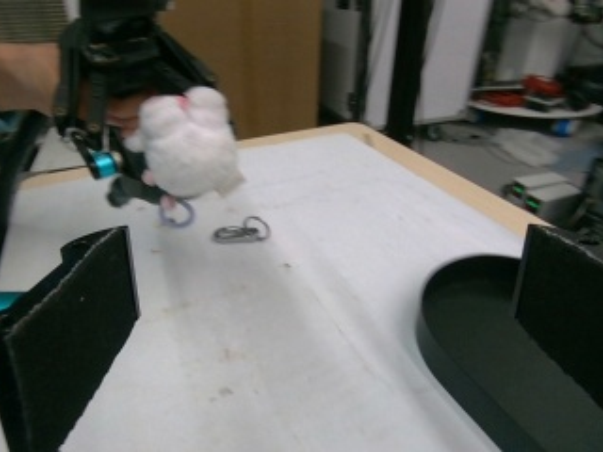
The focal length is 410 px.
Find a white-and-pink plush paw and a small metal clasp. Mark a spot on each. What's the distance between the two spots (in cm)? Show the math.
White-and-pink plush paw: at (185, 140), depth ~ 20.1 cm
Small metal clasp: at (232, 234), depth ~ 44.0 cm
Difference across the image ~ 5.2 cm
Depth difference = 44.0 - 20.1 = 23.9 cm
Distance = sqrt(difference across the image**2 + depth difference**2) = sqrt(5.2**2 + 23.9**2) = 24.5 cm
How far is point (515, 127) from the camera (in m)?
2.581
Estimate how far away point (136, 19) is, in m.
0.271
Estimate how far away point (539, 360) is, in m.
0.295
